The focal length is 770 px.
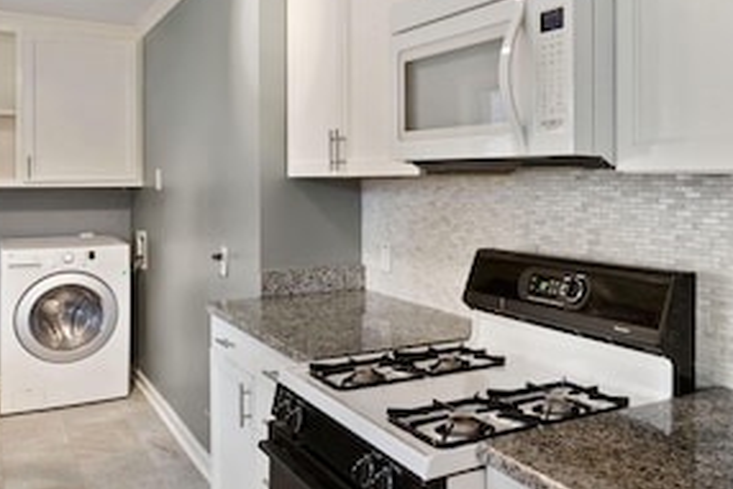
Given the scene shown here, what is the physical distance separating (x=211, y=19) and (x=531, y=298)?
2351 millimetres

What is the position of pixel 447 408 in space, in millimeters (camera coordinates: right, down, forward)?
(170, 325, 1569)

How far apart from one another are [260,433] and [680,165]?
1646mm

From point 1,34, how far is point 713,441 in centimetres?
516

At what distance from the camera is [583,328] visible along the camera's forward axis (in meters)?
1.72

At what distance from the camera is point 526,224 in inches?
84.8

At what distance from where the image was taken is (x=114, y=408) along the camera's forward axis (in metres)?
4.97

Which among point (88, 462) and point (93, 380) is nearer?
point (88, 462)

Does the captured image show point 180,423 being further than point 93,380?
No

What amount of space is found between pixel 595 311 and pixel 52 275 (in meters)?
3.93

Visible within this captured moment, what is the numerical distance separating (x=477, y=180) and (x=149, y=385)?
3308 mm

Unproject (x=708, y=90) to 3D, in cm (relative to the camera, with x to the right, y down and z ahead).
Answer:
(56, -25, 117)

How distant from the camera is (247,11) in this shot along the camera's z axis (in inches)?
122

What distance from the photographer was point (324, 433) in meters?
1.71

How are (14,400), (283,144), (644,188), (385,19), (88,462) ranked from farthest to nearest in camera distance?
(14,400) > (88,462) > (283,144) > (385,19) > (644,188)

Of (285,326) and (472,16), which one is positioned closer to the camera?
(472,16)

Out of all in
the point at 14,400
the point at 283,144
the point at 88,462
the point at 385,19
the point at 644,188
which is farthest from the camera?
the point at 14,400

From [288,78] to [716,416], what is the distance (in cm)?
207

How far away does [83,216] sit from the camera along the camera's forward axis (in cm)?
563

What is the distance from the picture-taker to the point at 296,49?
2.87m

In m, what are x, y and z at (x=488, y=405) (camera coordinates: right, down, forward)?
(0.25, 0.32, 1.56)

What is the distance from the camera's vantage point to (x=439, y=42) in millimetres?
1769

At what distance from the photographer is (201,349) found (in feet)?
12.4
